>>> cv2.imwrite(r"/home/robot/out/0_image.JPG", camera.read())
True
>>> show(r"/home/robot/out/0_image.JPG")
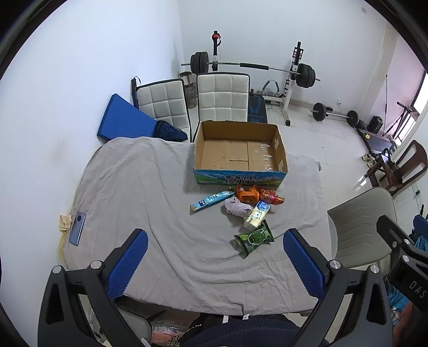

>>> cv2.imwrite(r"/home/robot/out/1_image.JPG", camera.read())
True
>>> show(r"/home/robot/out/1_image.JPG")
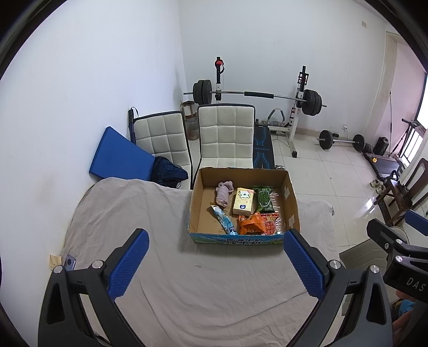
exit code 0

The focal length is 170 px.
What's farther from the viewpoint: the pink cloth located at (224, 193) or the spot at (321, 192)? spot at (321, 192)
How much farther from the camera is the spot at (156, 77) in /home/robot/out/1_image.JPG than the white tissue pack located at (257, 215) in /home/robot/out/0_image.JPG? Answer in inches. 26.4
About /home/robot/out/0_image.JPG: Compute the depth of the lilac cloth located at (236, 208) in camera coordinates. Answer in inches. 20.6
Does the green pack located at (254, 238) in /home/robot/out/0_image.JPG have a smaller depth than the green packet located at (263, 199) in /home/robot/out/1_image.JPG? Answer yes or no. yes
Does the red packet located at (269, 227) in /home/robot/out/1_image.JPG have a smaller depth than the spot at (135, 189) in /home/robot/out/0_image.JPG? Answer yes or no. yes
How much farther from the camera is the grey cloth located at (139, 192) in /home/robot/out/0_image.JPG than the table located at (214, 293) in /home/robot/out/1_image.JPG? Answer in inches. 8.1
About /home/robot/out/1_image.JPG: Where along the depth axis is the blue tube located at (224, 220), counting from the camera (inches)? 21.6
